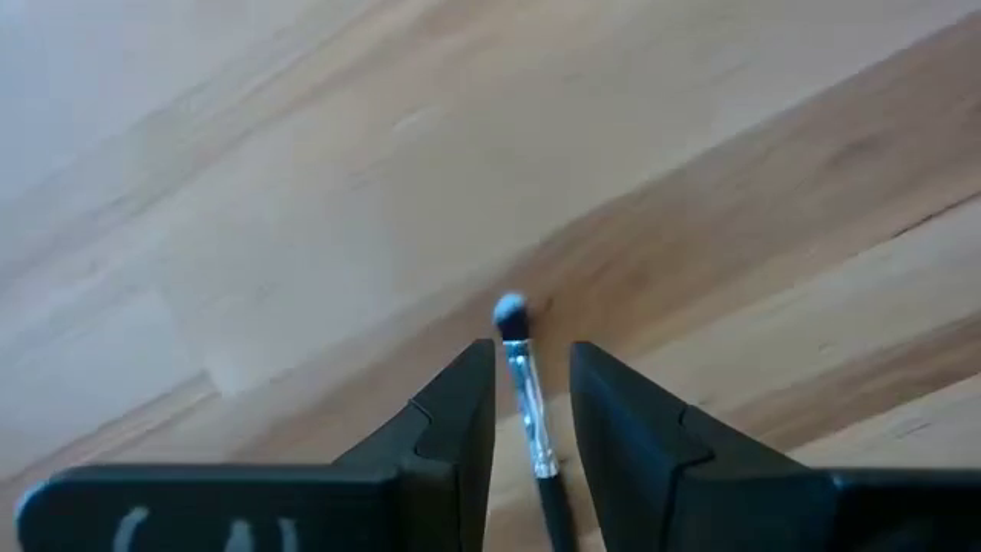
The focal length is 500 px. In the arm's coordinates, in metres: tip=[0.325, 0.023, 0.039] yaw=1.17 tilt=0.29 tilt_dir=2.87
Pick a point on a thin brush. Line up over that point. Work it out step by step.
Thin brush: at (512, 321)
Going straight down, the gripper lands at: (534, 339)
Gap right in the image ≈ -0.006 m
Gap up in the image ≈ 0.006 m
Image right, in the arm's axes = (cos(yaw), sin(yaw)) = (cos(1.17), sin(1.17)) = (0.390, 0.921)
Image up, in the arm's axes = (-sin(yaw), cos(yaw)) = (-0.921, 0.390)
Move = gap right × image right + gap up × image up = -0.006 × (0.390, 0.921) + 0.006 × (-0.921, 0.390) = (-0.008, -0.003) m
New position = tip + move = (0.325, 0.023) + (-0.008, -0.003) = (0.317, 0.020) m
Distance to move = √((-0.008)² + (-0.003)²) = 0.009 m
Lined up before the move (within 0.02 m)? 0.009 < 0.02, so yes
